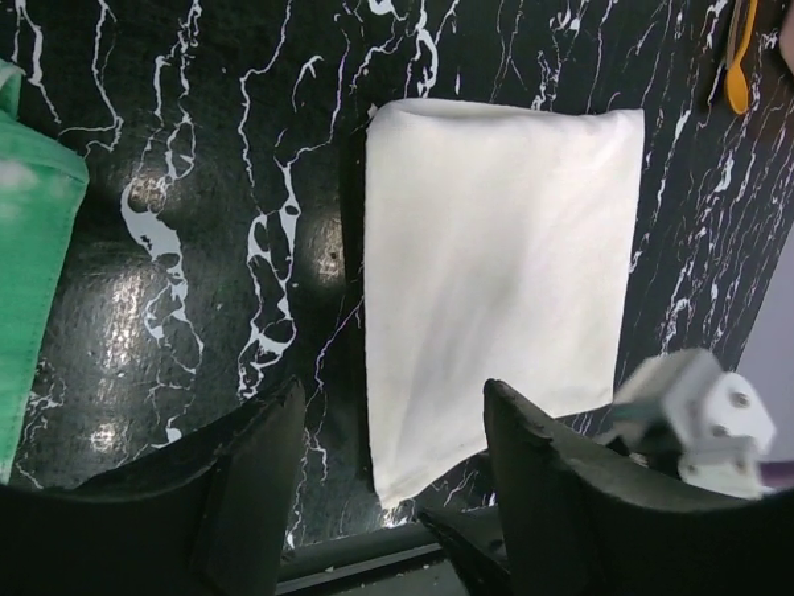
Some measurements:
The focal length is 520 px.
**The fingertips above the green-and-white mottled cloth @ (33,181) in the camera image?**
no

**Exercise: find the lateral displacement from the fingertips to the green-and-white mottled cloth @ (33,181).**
left by 4.8in

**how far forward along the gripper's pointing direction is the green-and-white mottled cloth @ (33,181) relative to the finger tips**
2.5in

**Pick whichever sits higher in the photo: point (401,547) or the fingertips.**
the fingertips

